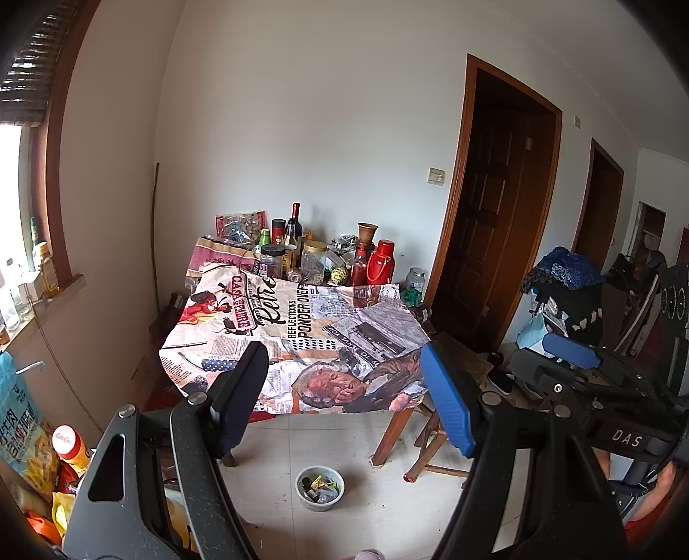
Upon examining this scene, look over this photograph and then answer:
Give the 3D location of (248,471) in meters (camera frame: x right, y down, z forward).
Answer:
(-0.417, 0.841, 0.870)

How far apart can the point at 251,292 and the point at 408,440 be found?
1.048 m

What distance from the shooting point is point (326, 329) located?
757mm

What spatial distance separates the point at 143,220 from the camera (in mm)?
964

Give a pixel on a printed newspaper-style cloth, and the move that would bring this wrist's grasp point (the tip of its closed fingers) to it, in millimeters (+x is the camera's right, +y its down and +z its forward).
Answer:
(297, 336), offset (-128, 126, 577)

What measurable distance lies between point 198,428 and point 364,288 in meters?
0.960

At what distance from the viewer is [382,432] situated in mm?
1184

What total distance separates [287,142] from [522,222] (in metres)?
1.654

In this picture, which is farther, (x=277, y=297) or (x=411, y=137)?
(x=411, y=137)

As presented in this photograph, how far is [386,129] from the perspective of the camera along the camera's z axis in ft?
3.601

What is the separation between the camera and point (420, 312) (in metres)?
1.295

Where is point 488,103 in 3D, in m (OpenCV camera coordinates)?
(1.149, -1.391, 1.541)

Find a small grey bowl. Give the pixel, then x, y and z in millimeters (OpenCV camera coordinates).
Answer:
(320,488), at (-93, 805, 776)

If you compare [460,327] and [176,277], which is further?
[460,327]

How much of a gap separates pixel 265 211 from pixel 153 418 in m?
1.203

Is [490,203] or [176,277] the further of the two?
[490,203]

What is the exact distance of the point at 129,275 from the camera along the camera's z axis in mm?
882

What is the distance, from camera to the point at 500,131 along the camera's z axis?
1618 millimetres

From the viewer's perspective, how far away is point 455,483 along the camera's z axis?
2.944 ft

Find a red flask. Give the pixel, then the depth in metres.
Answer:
[380, 268], 0.995 metres
